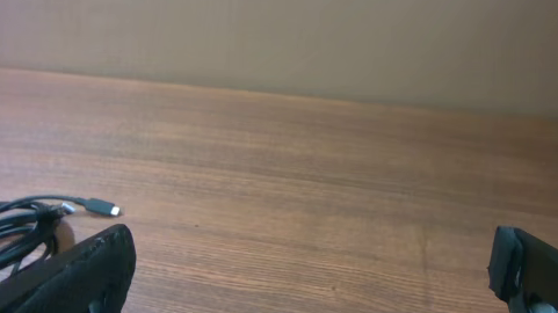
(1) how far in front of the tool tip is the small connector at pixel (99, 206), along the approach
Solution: approximately 0.214 m
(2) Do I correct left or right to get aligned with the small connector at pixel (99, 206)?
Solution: left
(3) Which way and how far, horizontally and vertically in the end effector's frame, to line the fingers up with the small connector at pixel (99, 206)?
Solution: left 0.213 m and down 0.166 m
